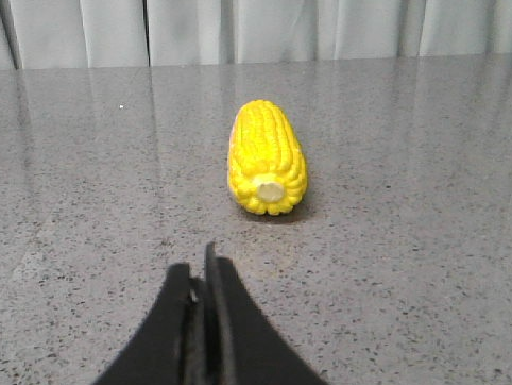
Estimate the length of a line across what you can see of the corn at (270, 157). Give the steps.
Physical size: about 5.1 cm
Endpoints: (227, 157), (305, 157)
Size in pixels = 305 - 227 = 78 px
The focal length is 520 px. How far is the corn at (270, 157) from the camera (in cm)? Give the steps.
Depth = focal length * physical size / size in pixels = 520 * 5.1 / 78 = 34.0 cm
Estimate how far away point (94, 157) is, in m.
0.448
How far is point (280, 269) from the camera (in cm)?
28.7
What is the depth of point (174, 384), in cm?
6.9
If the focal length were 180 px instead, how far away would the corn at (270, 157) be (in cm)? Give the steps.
Depth = focal length * physical size / size in pixels = 180 * 5.1 / 78 = 11.8 cm
